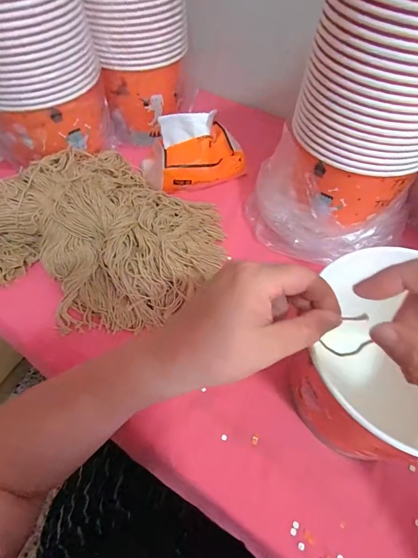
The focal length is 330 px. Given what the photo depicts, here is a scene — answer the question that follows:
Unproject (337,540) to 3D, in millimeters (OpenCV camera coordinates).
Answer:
(109, 221, 279)

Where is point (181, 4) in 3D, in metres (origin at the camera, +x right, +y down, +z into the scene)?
(-0.038, -0.378, 0.455)

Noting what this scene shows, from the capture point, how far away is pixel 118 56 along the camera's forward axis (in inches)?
18.14

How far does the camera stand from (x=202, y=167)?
48.2 centimetres

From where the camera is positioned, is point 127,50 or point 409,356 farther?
point 127,50

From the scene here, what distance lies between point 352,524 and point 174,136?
0.489 m

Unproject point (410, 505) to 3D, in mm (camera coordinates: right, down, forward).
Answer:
(180, 202, 294)

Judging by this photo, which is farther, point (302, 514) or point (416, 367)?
point (302, 514)

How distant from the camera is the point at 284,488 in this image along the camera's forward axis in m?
0.301

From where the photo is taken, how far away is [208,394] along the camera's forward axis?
0.335 meters

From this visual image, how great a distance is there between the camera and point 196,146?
1.540ft

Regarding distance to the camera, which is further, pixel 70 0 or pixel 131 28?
pixel 131 28

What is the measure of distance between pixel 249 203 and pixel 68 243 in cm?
25.4

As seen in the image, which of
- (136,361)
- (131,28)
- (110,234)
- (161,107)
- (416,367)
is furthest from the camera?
(161,107)

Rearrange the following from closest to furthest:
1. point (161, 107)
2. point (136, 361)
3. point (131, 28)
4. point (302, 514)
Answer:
point (136, 361) → point (302, 514) → point (131, 28) → point (161, 107)

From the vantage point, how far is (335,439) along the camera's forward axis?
323 millimetres

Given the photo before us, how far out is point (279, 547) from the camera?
28.0 centimetres

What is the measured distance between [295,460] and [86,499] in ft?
1.024

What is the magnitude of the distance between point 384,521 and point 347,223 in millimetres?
307

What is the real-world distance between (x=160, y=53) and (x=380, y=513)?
614mm

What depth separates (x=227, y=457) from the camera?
12.51 inches

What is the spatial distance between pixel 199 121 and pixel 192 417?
1.225 ft

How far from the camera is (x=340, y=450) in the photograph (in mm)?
318
